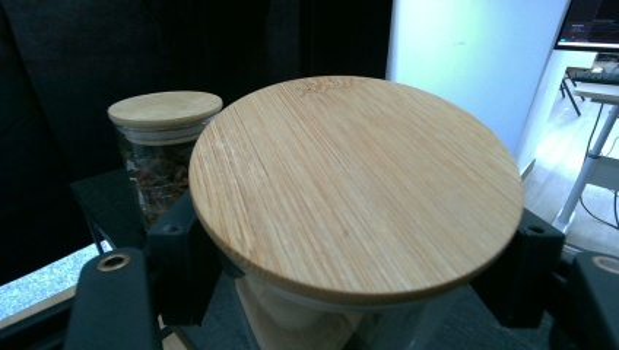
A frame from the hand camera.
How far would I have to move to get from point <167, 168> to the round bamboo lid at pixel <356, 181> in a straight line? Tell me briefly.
The distance separating point <167, 168> and the round bamboo lid at pixel <356, 181> is roughly 15.8 centimeters.

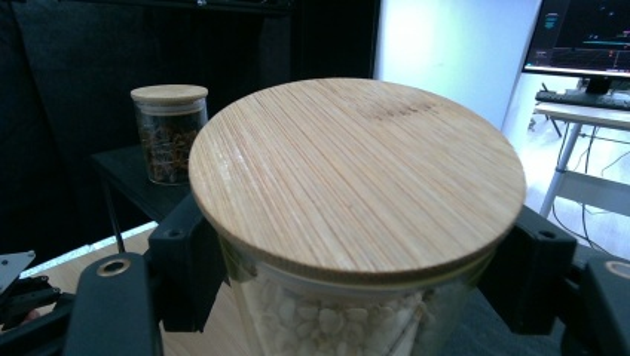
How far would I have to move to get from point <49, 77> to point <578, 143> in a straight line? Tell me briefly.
The distance separating point <49, 77> and point <578, 143> is roughly 215.0 centimeters.

